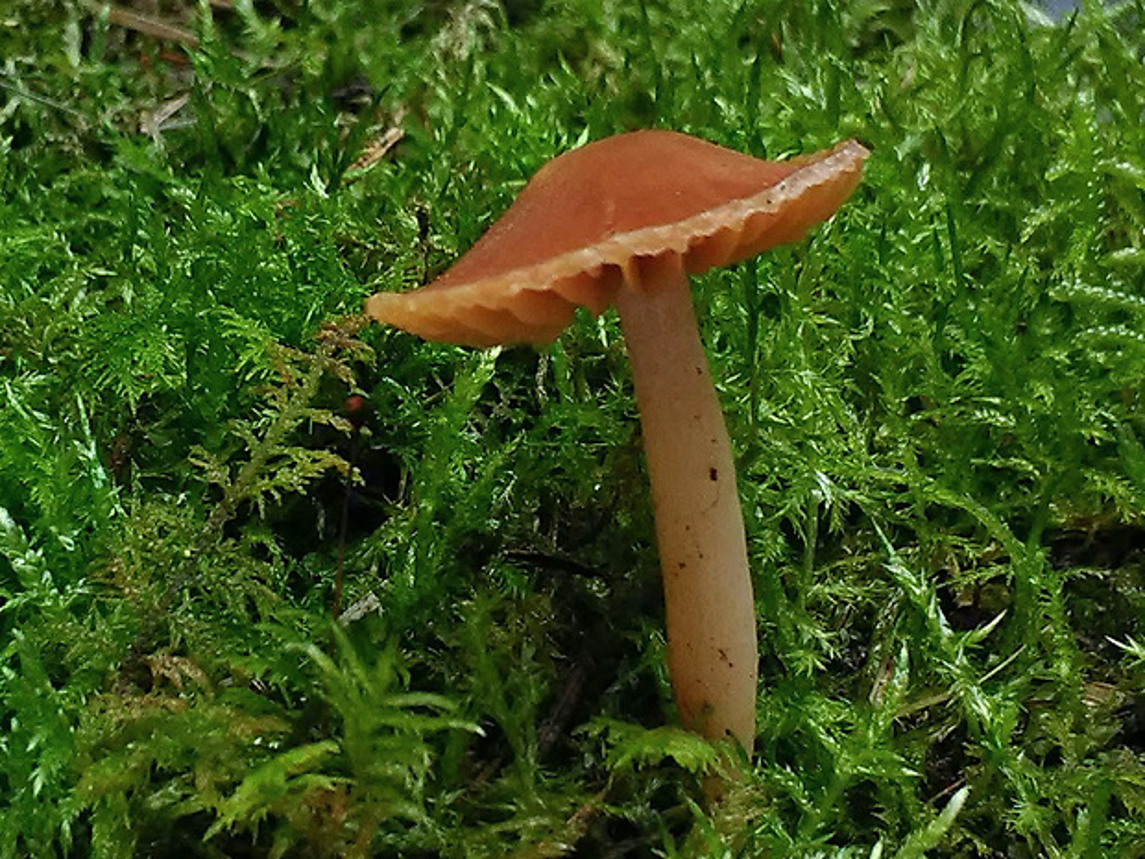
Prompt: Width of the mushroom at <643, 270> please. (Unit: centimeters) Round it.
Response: ~4 cm.

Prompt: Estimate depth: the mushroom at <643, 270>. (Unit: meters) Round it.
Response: ~0.14 m.

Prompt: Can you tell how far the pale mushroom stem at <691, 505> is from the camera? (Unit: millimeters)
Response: ~143 mm.

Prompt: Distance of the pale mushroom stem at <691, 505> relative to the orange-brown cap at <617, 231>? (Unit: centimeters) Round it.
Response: ~3 cm.

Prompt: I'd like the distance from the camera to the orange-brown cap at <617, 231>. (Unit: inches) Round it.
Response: ~5 in.

